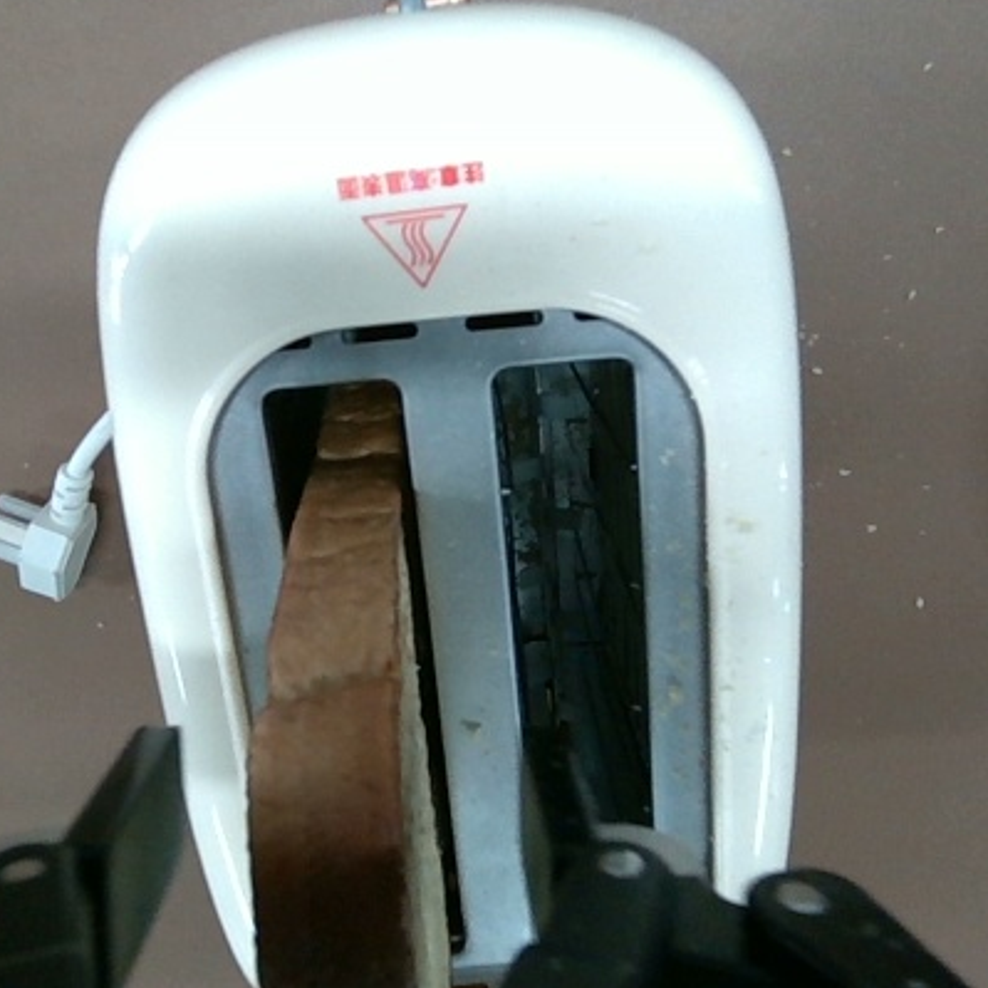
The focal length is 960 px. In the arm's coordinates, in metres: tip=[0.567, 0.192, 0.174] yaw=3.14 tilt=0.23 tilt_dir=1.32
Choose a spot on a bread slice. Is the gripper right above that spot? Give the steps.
Bread slice: at (342, 672)
Going straight down, the gripper lands at: (407, 428)
Offset right in the image ≈ 0.003 m
Offset up in the image ≈ 0.035 m, ignoring height (the point only appears below the landing spot because of the viewpoint)
Image right, in the arm's axes = (cos(yaw), sin(yaw)) = (cos(3.14), sin(3.14)) = (-1.000, 0.002)
Image up, in the arm's axes = (-sin(yaw), cos(yaw)) = (-0.002, -1.000)
Move = offset right × image right + offset up × image up = 0.003 × (-1.000, 0.002) + 0.035 × (-0.002, -1.000) = (-0.003, -0.035) m
Target = tip + move = (0.567, 0.192) + (-0.003, -0.035) = (0.564, 0.157) m
Length of the move = √((-0.003)² + (-0.035)²) = 0.035 m
Lined up (within 0.02 m)? 0.035 ≥ 0.02, so no
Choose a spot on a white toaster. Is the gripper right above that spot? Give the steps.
White toaster: at (439, 251)
Going straight down, the gripper lands at: (407, 428)
Offset right in the image ≈ 0.016 m
Offset up in the image ≈ 0.085 m
Image right, in the arm's axes = (cos(yaw), sin(yaw)) = (cos(3.14), sin(3.14)) = (-1.000, 0.002)
Image up, in the arm's axes = (-sin(yaw), cos(yaw)) = (-0.002, -1.000)
Move = offset right × image right + offset up × image up = 0.016 × (-1.000, 0.002) + 0.085 × (-0.002, -1.000) = (-0.016, -0.085) m
Target = tip + move = (0.567, 0.192) + (-0.016, -0.085) = (0.551, 0.107) m
Length of the move = √((-0.016)² + (-0.085)²) = 0.086 m
Lined up (within 0.02 m)? 0.086 ≥ 0.02, so no
